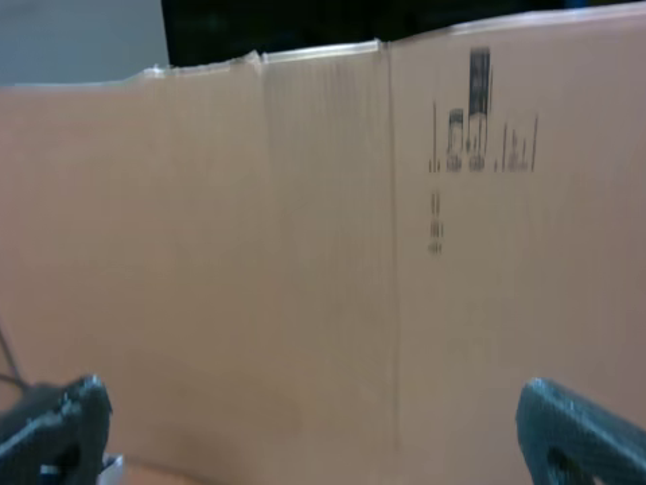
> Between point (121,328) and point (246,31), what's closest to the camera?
Point (121,328).
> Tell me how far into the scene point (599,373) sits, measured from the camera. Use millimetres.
533 millimeters.
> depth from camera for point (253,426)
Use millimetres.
748 millimeters.
